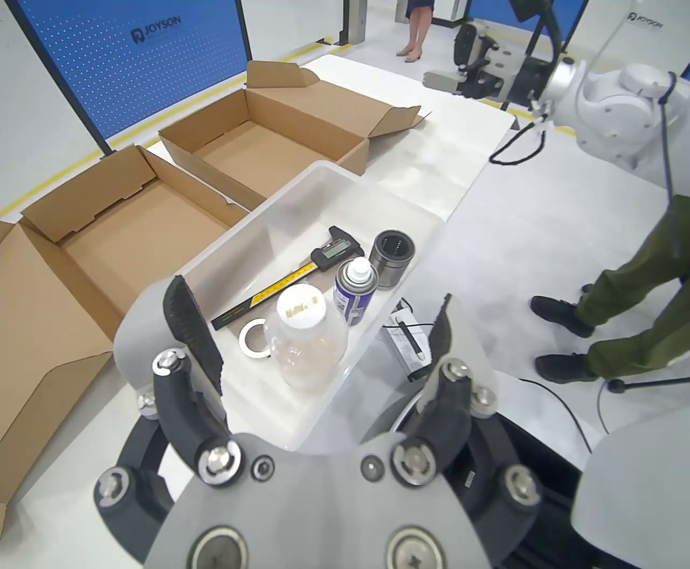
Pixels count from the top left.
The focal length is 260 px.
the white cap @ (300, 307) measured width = 1 inch
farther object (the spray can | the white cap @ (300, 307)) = the spray can
